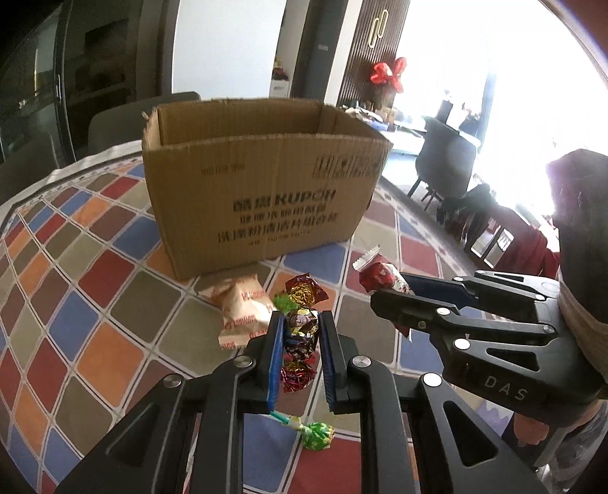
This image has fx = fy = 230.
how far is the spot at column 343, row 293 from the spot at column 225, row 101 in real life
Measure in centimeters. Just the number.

27.0

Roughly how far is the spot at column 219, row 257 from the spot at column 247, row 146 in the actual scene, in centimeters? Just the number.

11.9

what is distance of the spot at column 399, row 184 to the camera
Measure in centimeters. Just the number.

215.4

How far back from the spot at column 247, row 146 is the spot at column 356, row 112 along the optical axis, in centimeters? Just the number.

186.8

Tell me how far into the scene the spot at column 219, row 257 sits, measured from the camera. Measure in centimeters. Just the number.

22.8

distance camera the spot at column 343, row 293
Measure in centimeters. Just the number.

25.8

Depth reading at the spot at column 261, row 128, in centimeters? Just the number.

27.5

